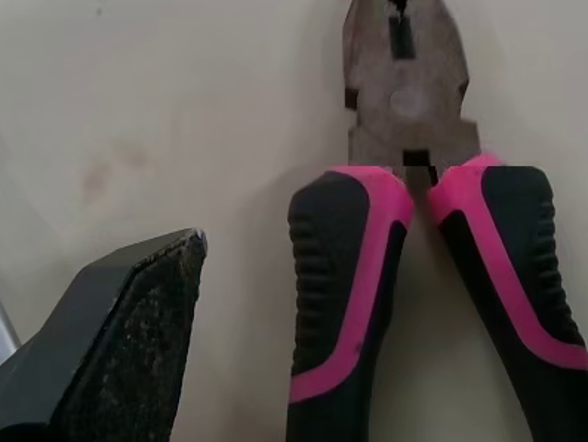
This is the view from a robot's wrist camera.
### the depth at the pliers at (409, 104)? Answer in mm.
It's 123 millimeters away.

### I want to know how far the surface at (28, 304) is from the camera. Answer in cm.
Close to 12.1 centimeters.

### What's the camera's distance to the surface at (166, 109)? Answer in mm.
The depth is 139 millimeters.

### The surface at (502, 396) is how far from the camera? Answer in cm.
I'd say 11.3 centimeters.

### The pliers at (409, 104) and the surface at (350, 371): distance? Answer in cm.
Approximately 5.8 centimeters.

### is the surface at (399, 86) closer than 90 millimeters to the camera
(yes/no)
no

